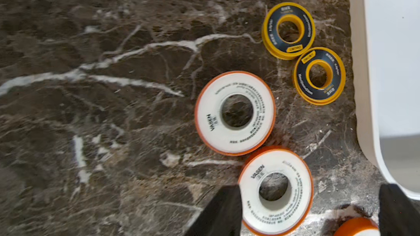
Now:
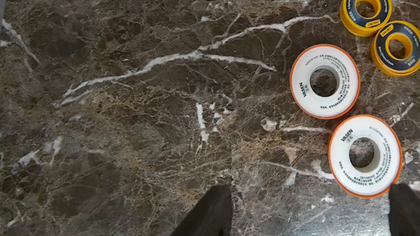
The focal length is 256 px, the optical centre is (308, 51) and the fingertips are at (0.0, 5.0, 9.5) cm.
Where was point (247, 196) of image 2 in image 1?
out of view
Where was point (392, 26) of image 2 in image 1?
[314, 53]
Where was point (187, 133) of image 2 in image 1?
[59, 173]
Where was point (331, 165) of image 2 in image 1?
[241, 202]
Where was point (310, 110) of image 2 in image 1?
[217, 145]
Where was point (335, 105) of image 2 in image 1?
[246, 139]
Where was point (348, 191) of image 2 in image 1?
[255, 232]
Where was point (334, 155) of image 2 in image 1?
[243, 193]
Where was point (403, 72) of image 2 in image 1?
[321, 102]
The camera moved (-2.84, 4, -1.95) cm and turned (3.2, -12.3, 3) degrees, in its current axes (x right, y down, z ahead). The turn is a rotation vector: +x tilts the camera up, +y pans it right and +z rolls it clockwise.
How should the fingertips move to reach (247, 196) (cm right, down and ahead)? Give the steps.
In image 1: out of view, so can't triangulate
Depth: about 26.0 cm
Right of the camera: about -6.2 cm
Down from the camera: about 13.8 cm
From the fingertips = (right, down, depth) - fingertips = (-6.2, 13.8, 26.0) - (0.0, 5.0, 9.5) = (-6.2, 8.8, 16.5) cm
Between the fingers? no
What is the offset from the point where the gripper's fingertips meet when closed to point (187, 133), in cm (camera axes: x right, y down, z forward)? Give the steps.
In image 1: (59, 173)
Lens distortion: small
Corrected for the turn = (59, 173) rotated by (-3.2, 12.3, -3) degrees = (150, 180)
Shift in y = 180 - 133 = 47 px
Pixels from centre = 180 - 51 = 129 px
Depth = (focal length * move down - pixels from centre * move ahead) / shift = (256 * 4 - 129 * (-1.95)) / 47 = (1024 - (-251.55)) / 47 = 1275.55 / 47 = 27.1 cm
Right of the camera: about -12.7 cm
Down from the camera: about 8.0 cm
From the fingertips = (right, down, depth) - fingertips = (-12.7, 8.0, 27.1) - (0.0, 5.0, 9.5) = (-12.7, 3.0, 17.6) cm
Between the fingers? no
